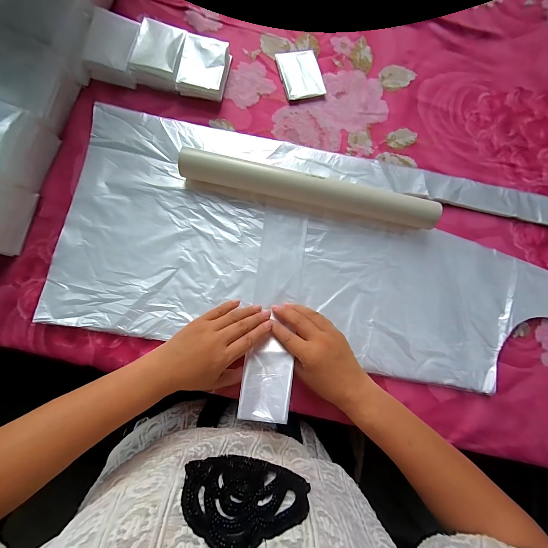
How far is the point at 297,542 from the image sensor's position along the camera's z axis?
174mm

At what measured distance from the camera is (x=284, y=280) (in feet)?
1.186

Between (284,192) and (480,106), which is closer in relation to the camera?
(284,192)

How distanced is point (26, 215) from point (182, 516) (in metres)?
0.393

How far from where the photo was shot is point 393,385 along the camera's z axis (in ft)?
1.164

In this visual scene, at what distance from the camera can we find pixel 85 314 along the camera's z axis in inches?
13.14

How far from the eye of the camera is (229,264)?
36.0 centimetres

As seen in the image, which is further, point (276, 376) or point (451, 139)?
point (451, 139)

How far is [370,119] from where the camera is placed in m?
0.418

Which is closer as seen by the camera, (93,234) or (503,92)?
(93,234)

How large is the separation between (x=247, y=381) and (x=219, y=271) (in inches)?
5.78

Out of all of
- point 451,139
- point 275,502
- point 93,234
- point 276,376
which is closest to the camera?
point 275,502

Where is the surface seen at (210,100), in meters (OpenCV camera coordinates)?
(-0.097, -0.265, 0.396)

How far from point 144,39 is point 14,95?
18.5cm

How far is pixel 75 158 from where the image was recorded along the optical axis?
0.361m

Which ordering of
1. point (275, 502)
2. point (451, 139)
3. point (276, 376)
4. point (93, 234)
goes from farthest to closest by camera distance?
point (451, 139) > point (93, 234) > point (276, 376) > point (275, 502)

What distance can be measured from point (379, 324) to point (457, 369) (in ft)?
0.398

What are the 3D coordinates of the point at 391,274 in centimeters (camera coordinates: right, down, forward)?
(17.1, 0.1, 37.7)

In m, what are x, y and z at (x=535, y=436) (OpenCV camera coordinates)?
(0.355, 0.221, 0.353)

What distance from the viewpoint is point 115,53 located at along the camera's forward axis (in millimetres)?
373

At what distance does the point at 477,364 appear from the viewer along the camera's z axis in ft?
1.173

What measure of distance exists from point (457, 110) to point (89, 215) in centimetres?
58.8

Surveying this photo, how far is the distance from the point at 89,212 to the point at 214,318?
0.228 metres
